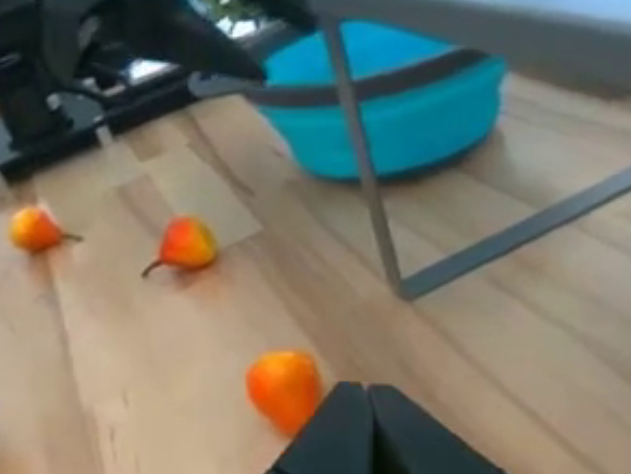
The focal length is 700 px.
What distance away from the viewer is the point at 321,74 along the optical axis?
0.52 m

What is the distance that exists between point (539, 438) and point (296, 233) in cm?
21.5

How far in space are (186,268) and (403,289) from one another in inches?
5.64

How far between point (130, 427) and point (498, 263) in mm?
194

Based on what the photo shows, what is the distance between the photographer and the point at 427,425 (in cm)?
8.7

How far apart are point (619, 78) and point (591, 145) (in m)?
0.30

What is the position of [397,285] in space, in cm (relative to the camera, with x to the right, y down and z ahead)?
(4.0, 2.4, 34.2)

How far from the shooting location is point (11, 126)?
65.8 cm

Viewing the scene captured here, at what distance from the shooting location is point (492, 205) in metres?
0.40

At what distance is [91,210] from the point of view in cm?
54.6

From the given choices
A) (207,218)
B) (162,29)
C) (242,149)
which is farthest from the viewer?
(242,149)

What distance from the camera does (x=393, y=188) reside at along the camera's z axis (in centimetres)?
44.4

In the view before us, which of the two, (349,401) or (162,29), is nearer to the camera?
(349,401)

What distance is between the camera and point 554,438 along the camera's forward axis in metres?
0.25

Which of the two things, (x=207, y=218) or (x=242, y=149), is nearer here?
(x=207, y=218)

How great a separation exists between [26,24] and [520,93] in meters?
0.42

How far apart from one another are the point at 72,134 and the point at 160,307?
33.0 centimetres

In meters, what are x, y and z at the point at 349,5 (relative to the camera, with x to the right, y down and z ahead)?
(0.012, -0.079, 0.247)

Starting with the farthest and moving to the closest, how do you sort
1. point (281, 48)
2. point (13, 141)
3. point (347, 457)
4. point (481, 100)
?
point (13, 141)
point (281, 48)
point (481, 100)
point (347, 457)

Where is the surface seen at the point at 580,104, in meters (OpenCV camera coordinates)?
(0.175, -0.087, 0.471)

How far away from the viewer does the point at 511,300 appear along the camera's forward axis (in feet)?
1.05

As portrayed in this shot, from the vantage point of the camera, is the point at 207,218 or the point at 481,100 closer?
the point at 481,100

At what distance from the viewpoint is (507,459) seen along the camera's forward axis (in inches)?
9.68
